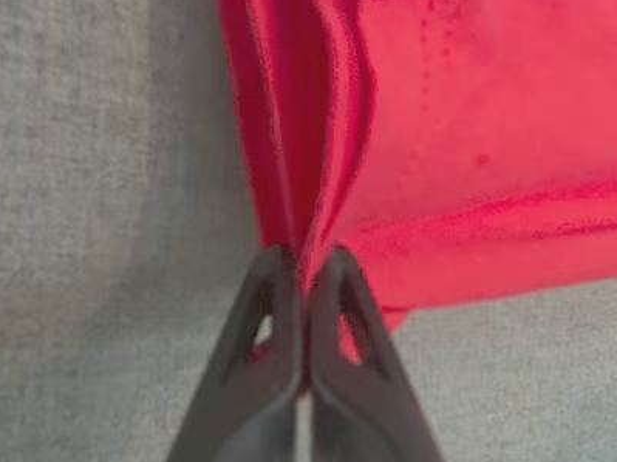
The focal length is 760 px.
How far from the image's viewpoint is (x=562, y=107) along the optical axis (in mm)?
163

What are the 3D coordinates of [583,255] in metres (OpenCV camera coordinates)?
(0.065, 0.006, 0.181)

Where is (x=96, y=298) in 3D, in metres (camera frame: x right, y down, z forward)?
(-0.032, 0.010, 0.112)

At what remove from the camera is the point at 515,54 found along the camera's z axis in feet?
0.503

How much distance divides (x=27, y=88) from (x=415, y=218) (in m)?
0.075

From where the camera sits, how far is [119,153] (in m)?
0.113

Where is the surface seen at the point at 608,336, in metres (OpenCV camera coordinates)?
(0.081, 0.028, 0.207)

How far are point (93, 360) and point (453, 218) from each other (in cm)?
7.7

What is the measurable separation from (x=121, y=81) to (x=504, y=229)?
8.9cm

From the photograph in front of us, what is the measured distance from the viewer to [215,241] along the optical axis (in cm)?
12.5

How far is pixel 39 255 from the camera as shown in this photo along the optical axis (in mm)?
106

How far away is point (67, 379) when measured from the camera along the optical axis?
0.111 metres

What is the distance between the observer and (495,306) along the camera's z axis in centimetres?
17.4

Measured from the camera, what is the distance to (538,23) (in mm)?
156

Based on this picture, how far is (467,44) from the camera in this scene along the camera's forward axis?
0.472 ft
